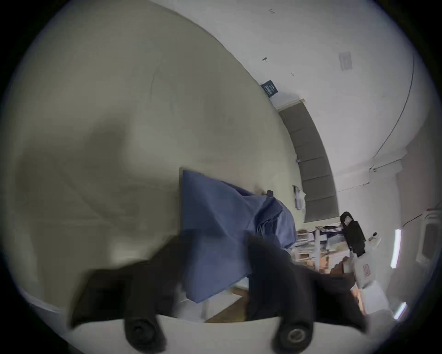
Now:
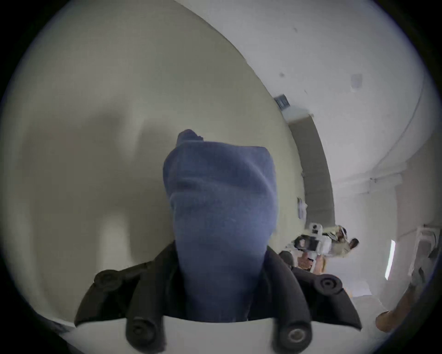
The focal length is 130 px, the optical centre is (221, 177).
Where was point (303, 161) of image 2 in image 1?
[298, 148]
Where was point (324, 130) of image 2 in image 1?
[318, 118]
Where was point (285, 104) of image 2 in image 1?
[273, 91]
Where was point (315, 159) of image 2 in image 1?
[310, 144]
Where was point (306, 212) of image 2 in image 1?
[305, 201]
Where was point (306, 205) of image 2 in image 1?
[304, 194]
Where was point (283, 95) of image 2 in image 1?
[270, 81]
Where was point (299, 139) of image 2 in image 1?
[291, 125]
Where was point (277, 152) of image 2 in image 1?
[258, 124]
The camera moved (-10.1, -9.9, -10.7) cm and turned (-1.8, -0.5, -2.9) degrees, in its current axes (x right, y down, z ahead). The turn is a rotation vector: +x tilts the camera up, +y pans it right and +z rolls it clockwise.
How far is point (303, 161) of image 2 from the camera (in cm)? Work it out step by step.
In image 1: (298, 148)
Lens distortion: too large to triangulate
Estimated depth ≈ 107.9 cm
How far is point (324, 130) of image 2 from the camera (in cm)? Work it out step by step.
In image 1: (318, 118)
Lens distortion: too large to triangulate
Estimated depth ≈ 134.6 cm
